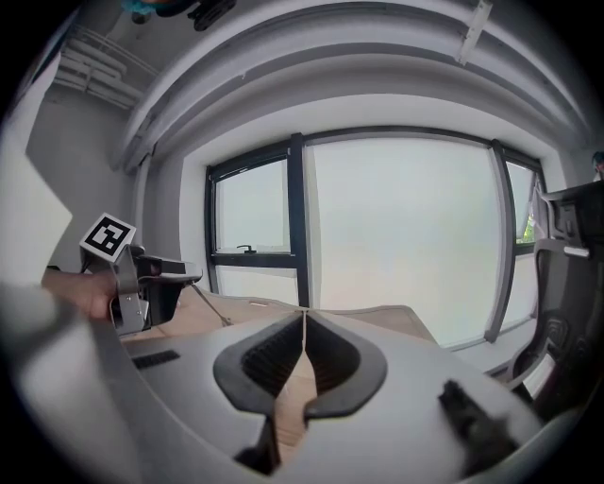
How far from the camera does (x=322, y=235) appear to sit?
97.4 cm

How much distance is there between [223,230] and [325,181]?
99.3 centimetres

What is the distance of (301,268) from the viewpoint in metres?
0.92

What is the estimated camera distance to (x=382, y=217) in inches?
33.53

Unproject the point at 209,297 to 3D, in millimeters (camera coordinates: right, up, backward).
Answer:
(-557, -327, -711)

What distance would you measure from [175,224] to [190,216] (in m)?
0.14

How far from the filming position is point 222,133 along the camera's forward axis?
78.1 centimetres

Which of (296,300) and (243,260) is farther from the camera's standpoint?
(243,260)

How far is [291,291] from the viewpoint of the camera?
1.04 meters

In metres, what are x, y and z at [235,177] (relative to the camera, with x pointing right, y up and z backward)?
(-0.619, 0.574, -1.146)

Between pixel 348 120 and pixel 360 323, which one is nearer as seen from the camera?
pixel 360 323

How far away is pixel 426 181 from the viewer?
74.7 centimetres

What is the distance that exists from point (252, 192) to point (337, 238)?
77.4 cm

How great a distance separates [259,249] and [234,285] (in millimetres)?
452

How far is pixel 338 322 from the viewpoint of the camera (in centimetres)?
8.6

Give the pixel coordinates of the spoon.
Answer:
[209, 306]

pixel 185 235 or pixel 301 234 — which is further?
pixel 185 235

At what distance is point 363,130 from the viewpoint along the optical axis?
800mm
